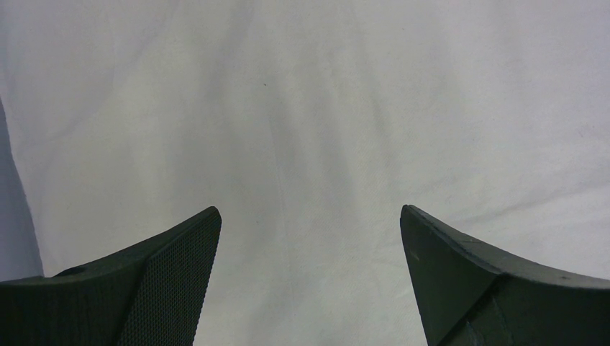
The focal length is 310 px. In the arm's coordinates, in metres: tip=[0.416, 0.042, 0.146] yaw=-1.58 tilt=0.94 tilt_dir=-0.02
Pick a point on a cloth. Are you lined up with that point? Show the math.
Cloth: at (306, 114)
Spot straight below the gripper: (308, 205)
Error right in the picture ≈ -0.002 m
Error up in the picture ≈ 0.079 m
Picture right, in the arm's axes = (cos(yaw), sin(yaw)) = (cos(-1.58), sin(-1.58)) = (-0.009, -1.000)
Picture up, in the arm's axes = (-sin(yaw), cos(yaw)) = (1.000, -0.009)
Move = error right × picture right + error up × picture up = -0.002 × (-0.009, -1.000) + 0.079 × (1.000, -0.009) = (0.079, 0.001) m
Target = tip + move = (0.416, 0.042) + (0.079, 0.001) = (0.495, 0.043) m
Distance to move = √(0.079² + 0.001²) = 0.079 m
Lined up (within 0.02 m)? 0.079 ≥ 0.02, so no
